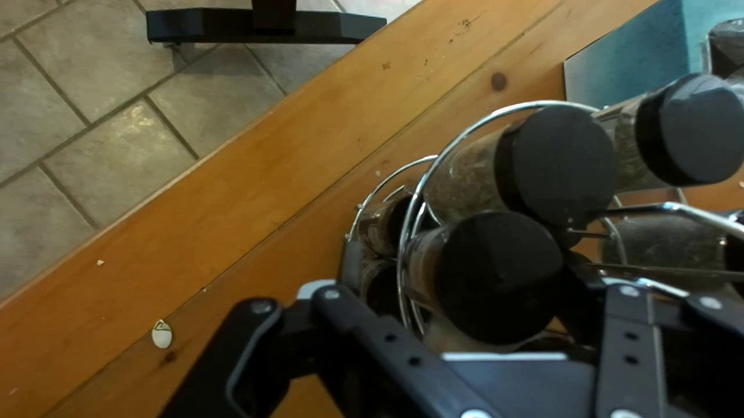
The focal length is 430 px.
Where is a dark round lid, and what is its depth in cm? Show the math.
Position in the image: (690, 115)
Endpoints: (689, 75), (689, 186)
Size in pixels = 186 - 75 = 111 px
Real size ≈ 4.4 cm
Distance = focal length × real size / size in pixels = 430 × 4.4 / 111 = 17.0 cm
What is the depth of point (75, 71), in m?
1.117
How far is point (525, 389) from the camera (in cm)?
8.7
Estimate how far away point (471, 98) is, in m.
0.405
